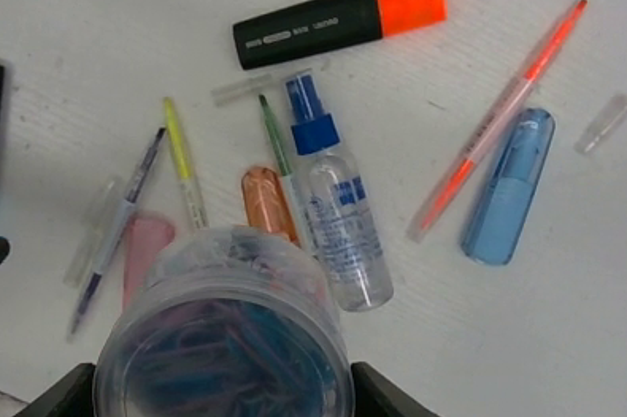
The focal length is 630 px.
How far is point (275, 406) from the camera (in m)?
0.134
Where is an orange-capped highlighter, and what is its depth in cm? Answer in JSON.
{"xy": [403, 3], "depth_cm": 30.2}
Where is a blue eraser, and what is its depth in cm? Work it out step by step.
Location: (492, 233)
Opposite edges: (482, 263), (538, 109)
Size in pixels = √((538 - 482)² + (263 - 109)²) = 164 px
True size ≈ 8.5 cm
Distance = focal length × true size / size in pixels = 630 × 8.5 / 164 = 32.7 cm
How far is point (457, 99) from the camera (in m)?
0.330
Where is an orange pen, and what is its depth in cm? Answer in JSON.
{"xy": [513, 99], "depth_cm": 32.1}
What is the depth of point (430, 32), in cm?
32.0
